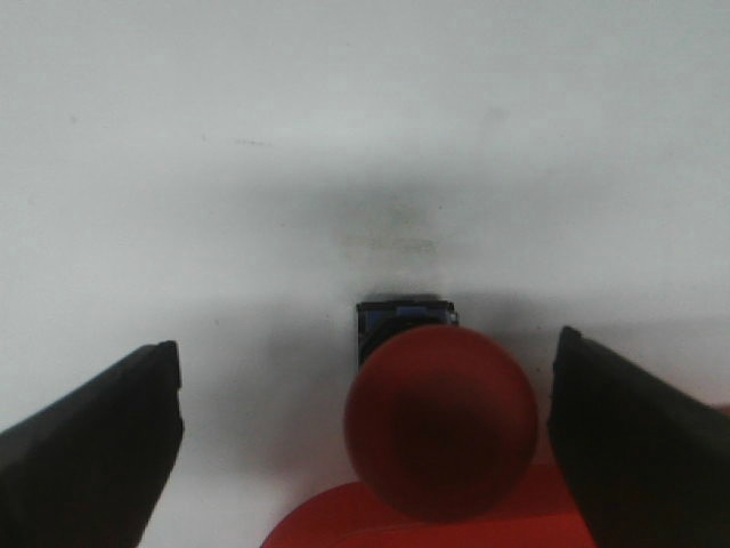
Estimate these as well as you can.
At what distance from the camera does pixel 318,27 appear? Measure in centimeters. Use a full sentence.
Answer:
Pixel 318,27 lies at roughly 18.6 centimetres from the camera.
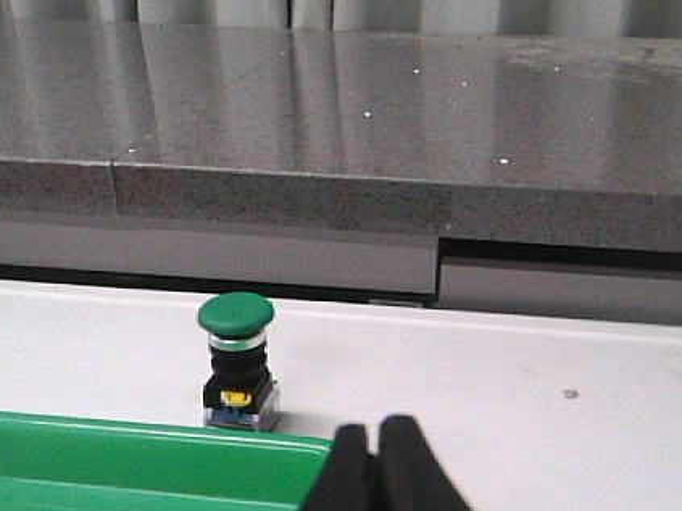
At what distance from the camera does pixel 607,353 appear? Measure in centimeters. Use a full sentence.
Answer:
Pixel 607,353 lies at roughly 50.0 centimetres from the camera.
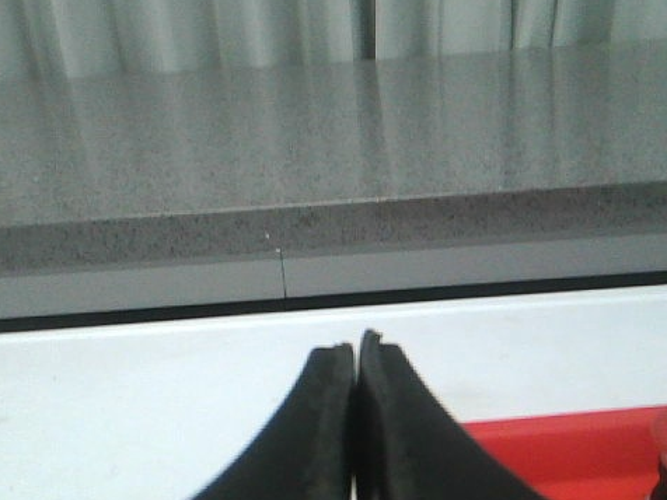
At what distance from the camera does pixel 229,331 appear? Measure in centimeters. Use a full sentence.
Answer:
Pixel 229,331 lies at roughly 54.8 centimetres from the camera.
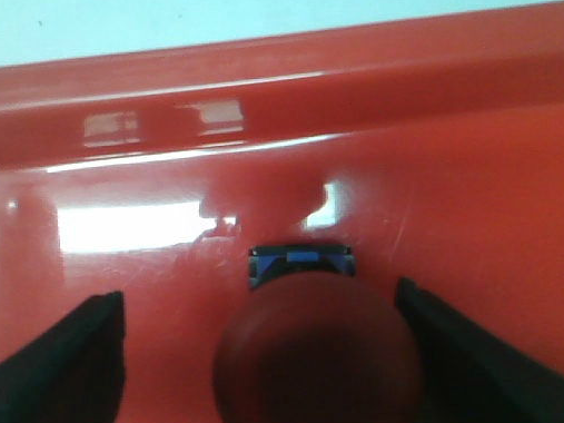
At what distance from the camera does pixel 226,379 appear? Measure in centimeters. Use a full sentence.
Answer:
Pixel 226,379 lies at roughly 10.0 centimetres from the camera.
